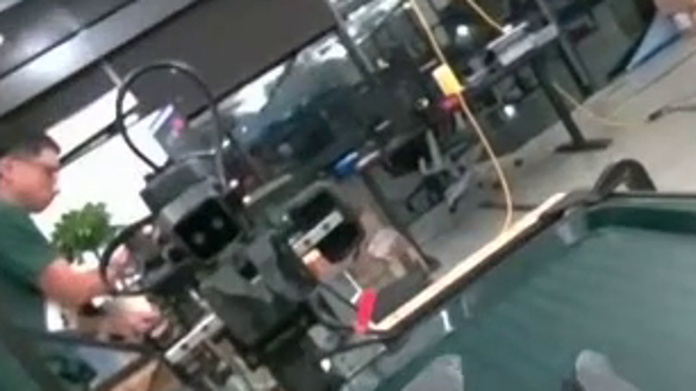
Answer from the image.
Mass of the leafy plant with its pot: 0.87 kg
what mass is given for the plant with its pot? 0.87 kg
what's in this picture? A tilted, blurry view of an indoor workspace with a person at the left, black robotic-looking equipment in the middle and a dark green surface at the lower right.
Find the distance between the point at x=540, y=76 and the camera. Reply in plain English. I'd say 5.22 m.
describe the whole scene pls The view is tilted and blurry, showing a workshop or lab-like room with black mechanical equipment and cables near the centre. A person stands at the left by a leafy plant, and a dark green surface fills the lower right. Behind are desks, an office chair and a yellow cable hanging down to the right of centre.
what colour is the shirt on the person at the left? The shirt is dark green.
